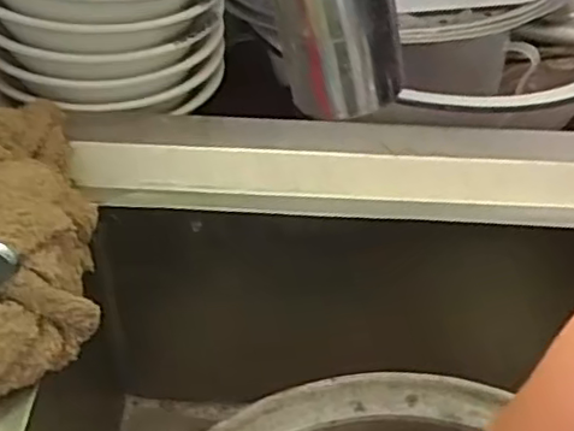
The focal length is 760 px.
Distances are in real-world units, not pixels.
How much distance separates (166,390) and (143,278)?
0.424 ft

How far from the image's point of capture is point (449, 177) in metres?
0.52

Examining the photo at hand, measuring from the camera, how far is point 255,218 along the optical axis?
0.51 m

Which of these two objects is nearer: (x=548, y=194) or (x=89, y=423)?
(x=548, y=194)

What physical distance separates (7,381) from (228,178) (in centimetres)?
20.6

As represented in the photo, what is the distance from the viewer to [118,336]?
589mm

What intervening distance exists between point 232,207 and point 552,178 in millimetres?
222

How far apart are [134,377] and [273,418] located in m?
0.18

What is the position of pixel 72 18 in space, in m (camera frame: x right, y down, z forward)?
(-0.148, -0.136, 0.516)

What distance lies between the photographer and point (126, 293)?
55.9 centimetres

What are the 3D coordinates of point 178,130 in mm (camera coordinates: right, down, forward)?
(-77, -60, 536)

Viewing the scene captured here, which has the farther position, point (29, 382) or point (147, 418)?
point (147, 418)

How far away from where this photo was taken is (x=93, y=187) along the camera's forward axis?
51.7 cm

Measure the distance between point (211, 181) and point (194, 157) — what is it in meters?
0.02

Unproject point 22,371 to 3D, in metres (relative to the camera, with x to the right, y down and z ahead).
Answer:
(-0.135, 0.080, 0.382)

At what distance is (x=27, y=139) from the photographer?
47.8cm

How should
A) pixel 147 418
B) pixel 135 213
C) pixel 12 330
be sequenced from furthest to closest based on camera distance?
pixel 147 418 → pixel 135 213 → pixel 12 330

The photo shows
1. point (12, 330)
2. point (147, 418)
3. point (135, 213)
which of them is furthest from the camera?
point (147, 418)

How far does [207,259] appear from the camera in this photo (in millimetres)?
537

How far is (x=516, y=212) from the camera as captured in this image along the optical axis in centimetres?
51.4

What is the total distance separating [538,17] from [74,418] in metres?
0.50

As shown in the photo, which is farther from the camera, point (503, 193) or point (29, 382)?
point (503, 193)

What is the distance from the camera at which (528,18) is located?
59.3 cm
